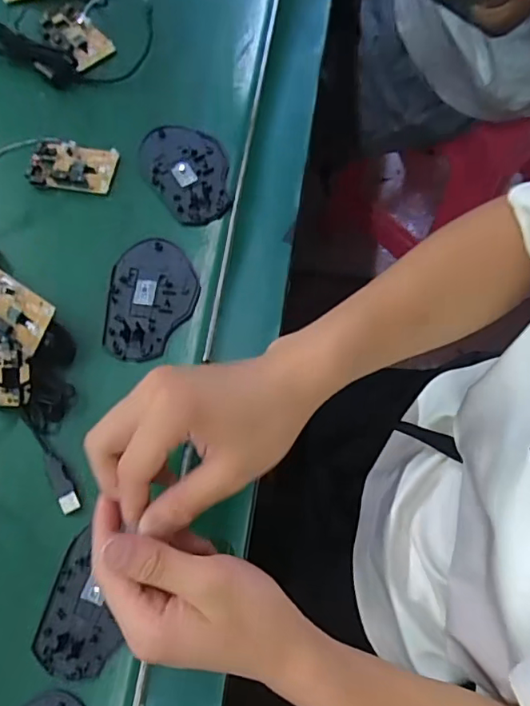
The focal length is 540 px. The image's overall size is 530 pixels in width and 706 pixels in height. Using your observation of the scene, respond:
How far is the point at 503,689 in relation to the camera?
366mm

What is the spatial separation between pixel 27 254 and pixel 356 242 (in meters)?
0.846

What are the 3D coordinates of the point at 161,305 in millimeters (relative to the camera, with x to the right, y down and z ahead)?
(-86, -38, 452)

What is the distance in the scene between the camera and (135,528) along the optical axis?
0.289 meters

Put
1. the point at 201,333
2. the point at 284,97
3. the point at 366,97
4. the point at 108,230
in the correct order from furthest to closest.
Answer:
the point at 366,97
the point at 284,97
the point at 108,230
the point at 201,333

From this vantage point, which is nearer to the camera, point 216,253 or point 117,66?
point 216,253

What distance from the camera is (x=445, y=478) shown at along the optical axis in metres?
0.469

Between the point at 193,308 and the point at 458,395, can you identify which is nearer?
the point at 193,308

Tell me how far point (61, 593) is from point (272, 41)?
21.88 inches

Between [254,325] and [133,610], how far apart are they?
0.247 metres

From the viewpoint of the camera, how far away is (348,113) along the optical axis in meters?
0.971

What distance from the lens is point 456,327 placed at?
1.276ft

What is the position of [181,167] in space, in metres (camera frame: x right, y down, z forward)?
(-0.076, -0.167, 0.502)

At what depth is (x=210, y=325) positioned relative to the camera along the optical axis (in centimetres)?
45.1

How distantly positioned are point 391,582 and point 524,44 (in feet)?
2.311

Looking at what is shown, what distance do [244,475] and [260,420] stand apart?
0.032 metres

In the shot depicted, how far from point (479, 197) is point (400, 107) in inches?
14.48

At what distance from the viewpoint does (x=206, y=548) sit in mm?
306

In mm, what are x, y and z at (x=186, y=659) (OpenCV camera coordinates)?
(-41, 160, 269)

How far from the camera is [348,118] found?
38.51 inches

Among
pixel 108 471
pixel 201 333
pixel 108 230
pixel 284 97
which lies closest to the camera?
pixel 108 471

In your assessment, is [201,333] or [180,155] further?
[180,155]

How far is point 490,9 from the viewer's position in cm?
59.5
